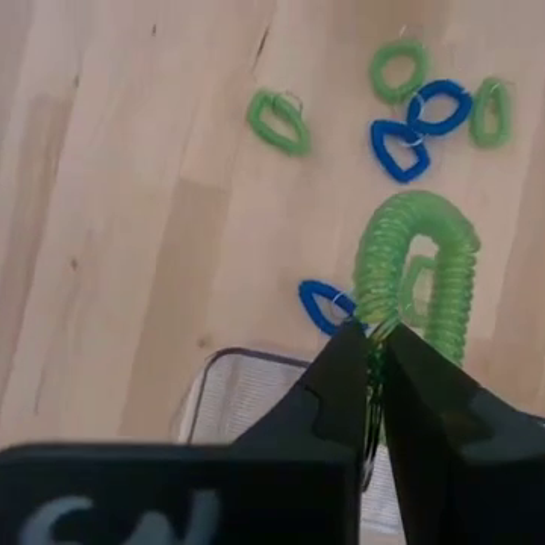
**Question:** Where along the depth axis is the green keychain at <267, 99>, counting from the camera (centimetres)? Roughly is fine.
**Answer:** 40 centimetres

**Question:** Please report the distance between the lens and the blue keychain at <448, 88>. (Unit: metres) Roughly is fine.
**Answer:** 0.41 metres

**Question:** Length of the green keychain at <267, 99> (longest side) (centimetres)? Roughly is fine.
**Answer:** 6 centimetres

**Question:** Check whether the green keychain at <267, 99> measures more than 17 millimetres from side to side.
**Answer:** yes

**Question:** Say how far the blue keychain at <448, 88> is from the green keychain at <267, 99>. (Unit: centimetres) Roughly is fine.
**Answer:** 15 centimetres

